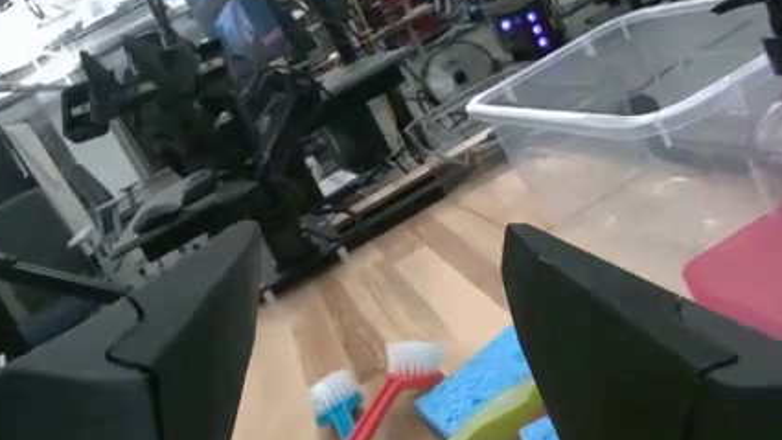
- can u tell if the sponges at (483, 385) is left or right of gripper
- right
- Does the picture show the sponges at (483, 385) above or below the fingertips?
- below
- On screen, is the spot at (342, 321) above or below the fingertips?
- below
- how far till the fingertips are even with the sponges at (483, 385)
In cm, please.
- 21.5 cm
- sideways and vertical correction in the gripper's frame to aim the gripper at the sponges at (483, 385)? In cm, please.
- 9.3 cm to the right; 23.2 cm down
